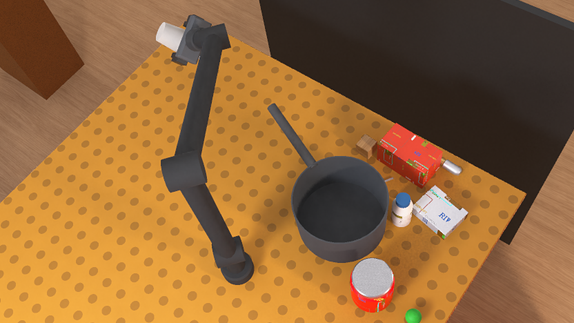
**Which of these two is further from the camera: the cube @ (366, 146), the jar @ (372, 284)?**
the cube

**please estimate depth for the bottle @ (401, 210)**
1.23 m

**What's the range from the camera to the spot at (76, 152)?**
1.49 m

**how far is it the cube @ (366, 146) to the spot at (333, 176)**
0.11 m

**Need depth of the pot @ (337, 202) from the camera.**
1.34 m

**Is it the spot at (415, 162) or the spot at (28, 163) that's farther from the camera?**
the spot at (28, 163)

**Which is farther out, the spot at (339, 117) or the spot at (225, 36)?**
the spot at (339, 117)

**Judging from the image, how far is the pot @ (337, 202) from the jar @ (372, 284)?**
0.25 m

